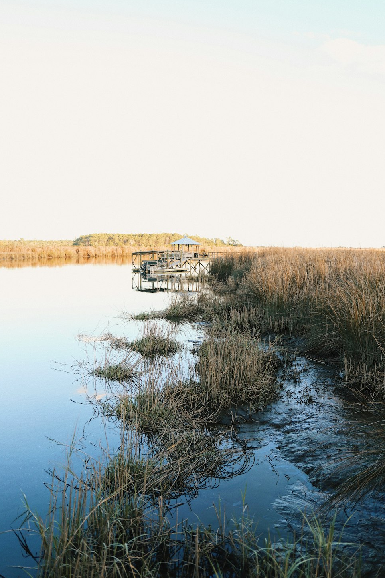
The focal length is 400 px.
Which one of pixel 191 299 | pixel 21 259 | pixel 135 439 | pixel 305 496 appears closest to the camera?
pixel 305 496

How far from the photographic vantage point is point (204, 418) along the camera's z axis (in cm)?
372

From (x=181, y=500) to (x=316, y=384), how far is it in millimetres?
2621

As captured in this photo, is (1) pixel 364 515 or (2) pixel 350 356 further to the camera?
(2) pixel 350 356

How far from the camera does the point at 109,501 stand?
2395mm

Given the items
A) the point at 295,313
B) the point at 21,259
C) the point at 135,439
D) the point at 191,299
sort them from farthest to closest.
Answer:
the point at 21,259 > the point at 191,299 > the point at 295,313 > the point at 135,439

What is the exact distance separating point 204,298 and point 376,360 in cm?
704

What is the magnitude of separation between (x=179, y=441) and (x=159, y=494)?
1.43 ft

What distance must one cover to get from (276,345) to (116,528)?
4610 millimetres

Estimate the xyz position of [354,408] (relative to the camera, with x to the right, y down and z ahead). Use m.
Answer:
(1.51, 1.11, 3.74)

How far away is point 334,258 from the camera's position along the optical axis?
943 cm

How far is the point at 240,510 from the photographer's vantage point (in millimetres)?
2465

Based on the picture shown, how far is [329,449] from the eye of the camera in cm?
305

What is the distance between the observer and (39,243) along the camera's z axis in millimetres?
73793

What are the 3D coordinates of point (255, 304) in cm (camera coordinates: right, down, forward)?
(139, 36, 892)

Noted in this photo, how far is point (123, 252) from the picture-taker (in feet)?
160

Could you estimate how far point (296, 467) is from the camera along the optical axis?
2.92 metres

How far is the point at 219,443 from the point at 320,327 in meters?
3.09

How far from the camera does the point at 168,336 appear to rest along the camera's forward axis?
22.4 feet

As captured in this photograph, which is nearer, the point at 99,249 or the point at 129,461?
the point at 129,461

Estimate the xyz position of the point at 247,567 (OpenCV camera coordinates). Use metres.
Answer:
(0.26, 1.34, 1.95)

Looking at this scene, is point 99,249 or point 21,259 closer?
point 21,259

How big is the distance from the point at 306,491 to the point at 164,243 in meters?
77.3
